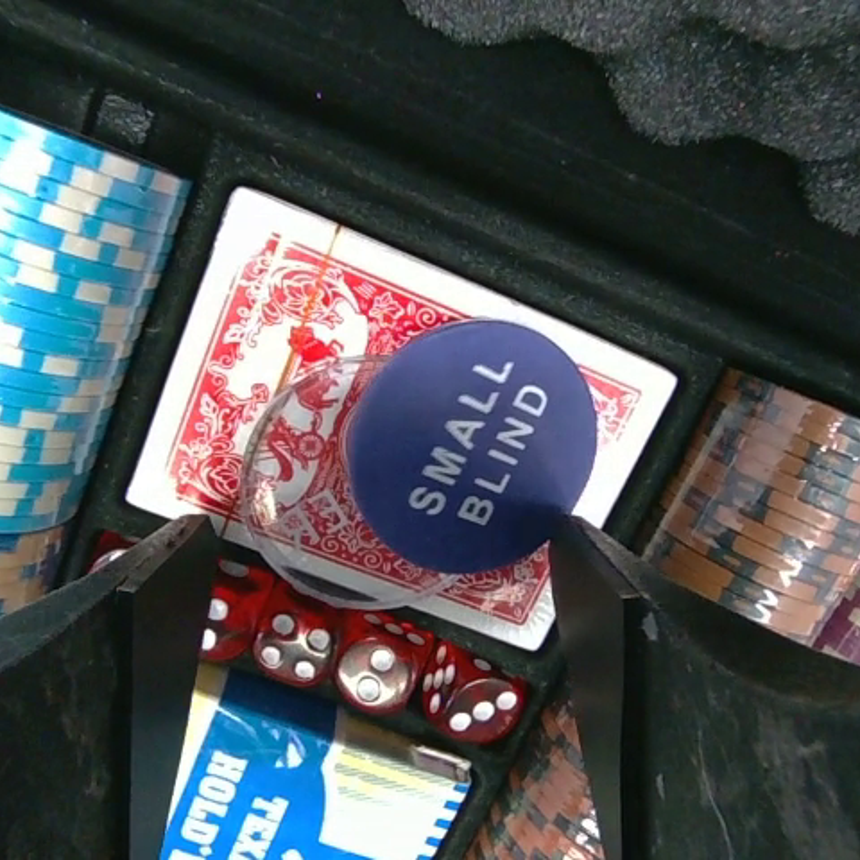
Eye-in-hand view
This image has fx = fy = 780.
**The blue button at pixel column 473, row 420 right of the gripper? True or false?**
True.

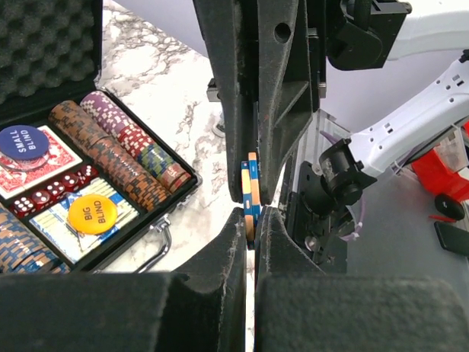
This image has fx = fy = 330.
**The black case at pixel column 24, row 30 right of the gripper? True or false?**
False.

